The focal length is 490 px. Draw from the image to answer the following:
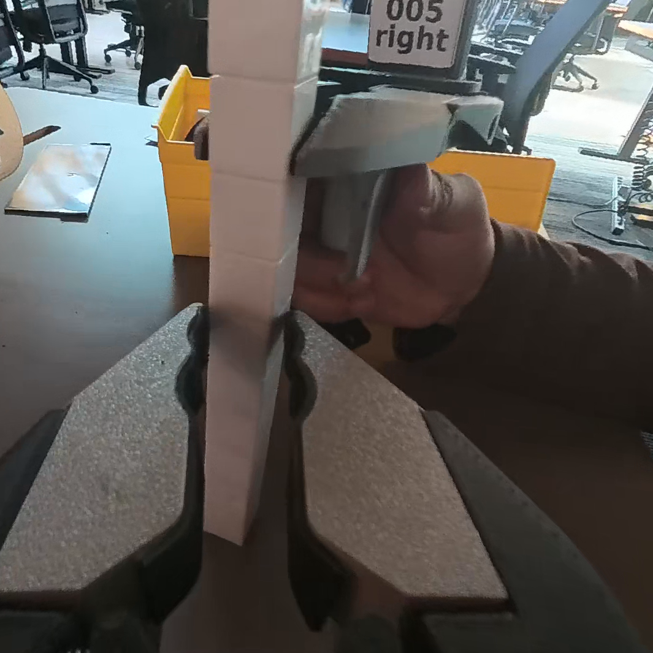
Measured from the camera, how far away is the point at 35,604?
2.17 inches

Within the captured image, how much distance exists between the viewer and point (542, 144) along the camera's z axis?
4.025m

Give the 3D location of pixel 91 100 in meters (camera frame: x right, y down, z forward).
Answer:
(-0.360, -0.337, 0.717)

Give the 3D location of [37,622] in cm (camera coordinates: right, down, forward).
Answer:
(-3.6, 3.6, 5.3)

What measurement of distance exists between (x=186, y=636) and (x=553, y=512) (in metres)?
0.184

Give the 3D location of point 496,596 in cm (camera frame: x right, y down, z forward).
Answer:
(2.1, 3.5, 6.6)

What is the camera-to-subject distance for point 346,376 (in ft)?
0.344

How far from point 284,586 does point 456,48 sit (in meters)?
0.241

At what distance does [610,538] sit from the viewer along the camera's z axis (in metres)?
0.251

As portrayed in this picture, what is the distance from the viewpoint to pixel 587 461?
0.956ft

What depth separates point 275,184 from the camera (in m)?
0.117

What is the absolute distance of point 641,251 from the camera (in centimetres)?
263.3

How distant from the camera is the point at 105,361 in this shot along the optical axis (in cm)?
28.0

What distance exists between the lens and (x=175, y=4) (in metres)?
1.830
